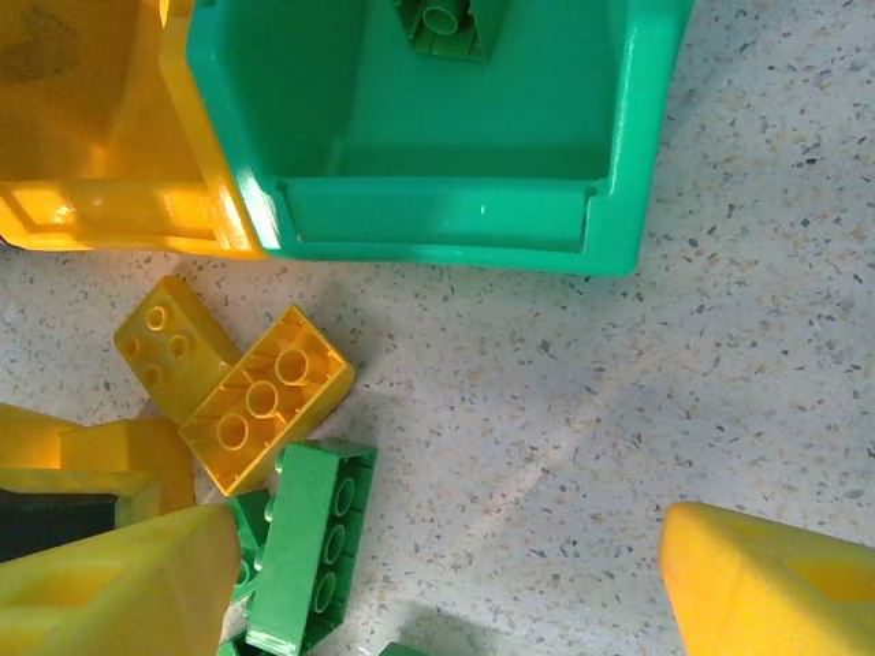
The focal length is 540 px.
### In this wrist-cam shot, should you move up or down to point straight at the green brick near <440, 25>?
1. down 2. up
2

### If I want the fingers aimed exactly at the green bin near <451, 226>, how do I shift them without going forward?
1. right 0.2 cm, then up 3.0 cm 2. right 0.2 cm, then down 3.0 cm
1

### What advance is still needed to bring the fingertips level with the green bin near <451, 226>?
1. 18.2 cm 2. 8.9 cm
2

